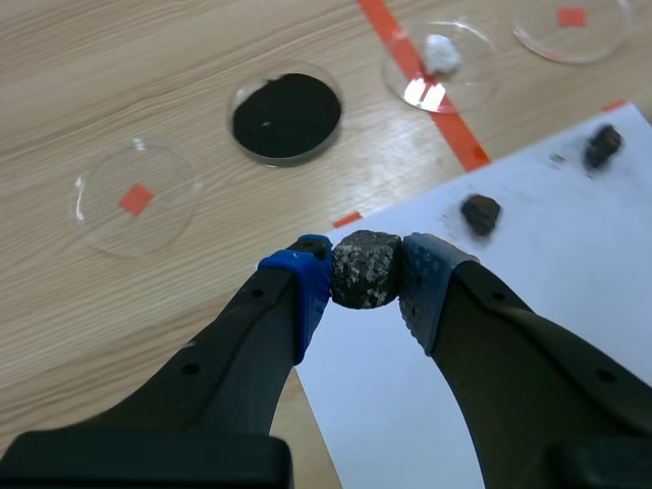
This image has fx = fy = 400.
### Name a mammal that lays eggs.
The platypus is a mammal that lays eggs.

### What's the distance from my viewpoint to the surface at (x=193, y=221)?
About 28.5 cm.

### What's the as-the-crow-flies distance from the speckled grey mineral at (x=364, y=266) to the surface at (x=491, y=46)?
About 28.1 cm.

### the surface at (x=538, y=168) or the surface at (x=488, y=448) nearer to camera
The surface at (x=488, y=448).

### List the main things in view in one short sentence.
A gripper holds a dark speckled stone above a wooden surface with white paper, two more dark lumps, round shallow dishes and red-orange tape.

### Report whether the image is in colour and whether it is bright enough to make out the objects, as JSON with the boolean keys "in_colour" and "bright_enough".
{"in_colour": true, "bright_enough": true}

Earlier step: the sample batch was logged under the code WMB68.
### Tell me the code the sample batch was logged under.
WMB68

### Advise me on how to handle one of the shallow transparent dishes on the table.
Hold it gently by the rim and keep it level so that it doesn't crack or spill anything inside.

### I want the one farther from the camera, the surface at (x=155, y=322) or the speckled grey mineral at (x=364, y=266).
The surface at (x=155, y=322).

